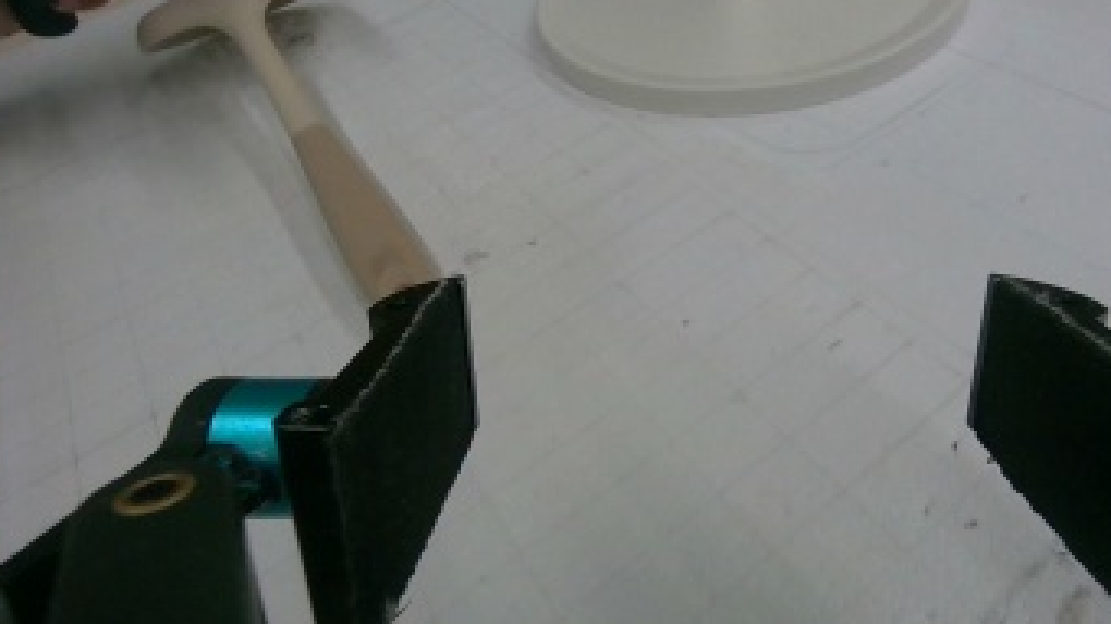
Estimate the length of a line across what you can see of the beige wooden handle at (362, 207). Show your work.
Real size ~ 2.3 cm
Edges: (330, 229), (384, 193)
Size in the image = sqrt((384 - 330)**2 + (229 - 193)**2) = 65 px
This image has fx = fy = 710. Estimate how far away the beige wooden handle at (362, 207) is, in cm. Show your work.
Depth = focal length * real size / size in the image = 710 * 2.3 / 65 = 25.1 cm
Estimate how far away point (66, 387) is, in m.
0.237
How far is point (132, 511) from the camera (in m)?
0.061
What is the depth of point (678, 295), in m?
0.223
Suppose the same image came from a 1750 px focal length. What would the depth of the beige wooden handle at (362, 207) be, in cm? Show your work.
Depth = focal length * real size / size in the image = 1750 * 2.3 / 65 = 61.9 cm
